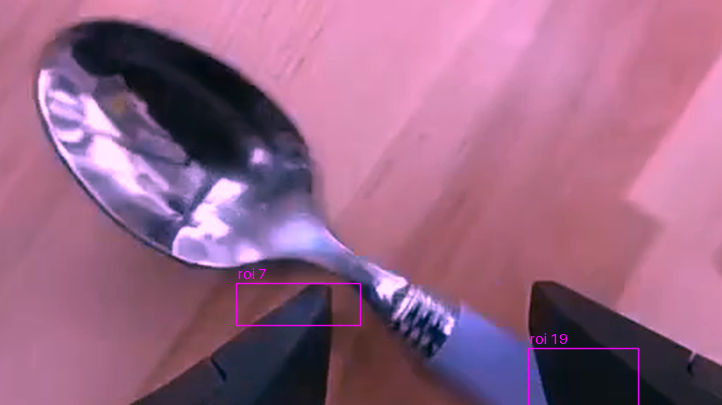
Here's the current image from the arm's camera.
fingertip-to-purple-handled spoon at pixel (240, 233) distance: 4.0 cm.
